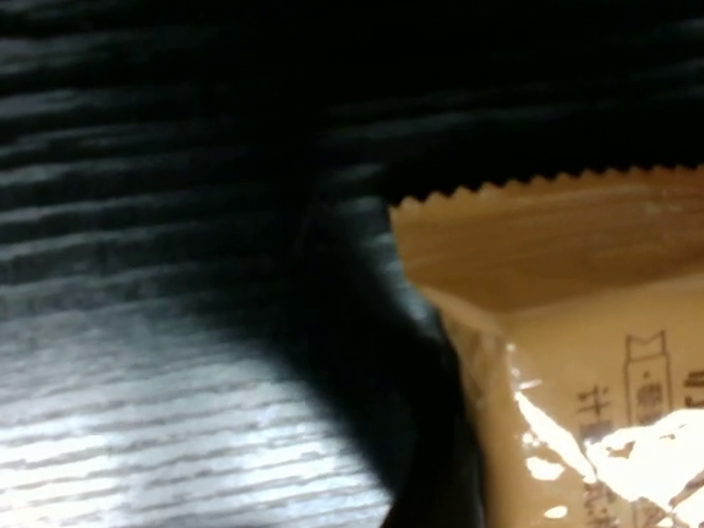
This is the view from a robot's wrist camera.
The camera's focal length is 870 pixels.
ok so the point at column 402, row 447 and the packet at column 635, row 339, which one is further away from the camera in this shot It's the point at column 402, row 447.
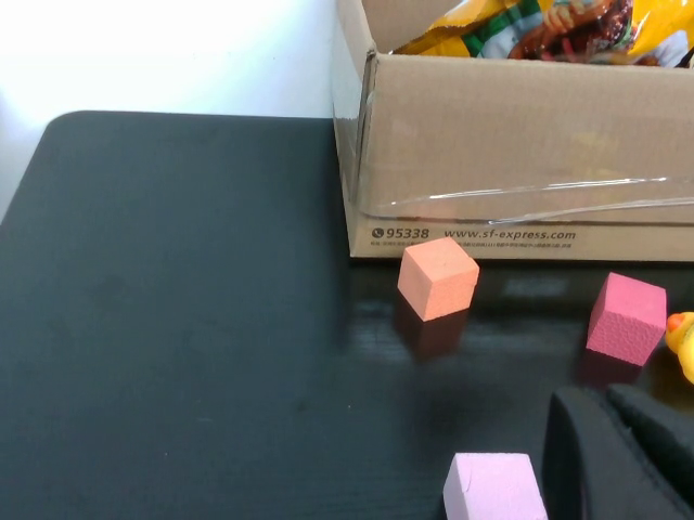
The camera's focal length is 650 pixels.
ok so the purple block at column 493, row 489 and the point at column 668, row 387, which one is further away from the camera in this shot It's the point at column 668, row 387.
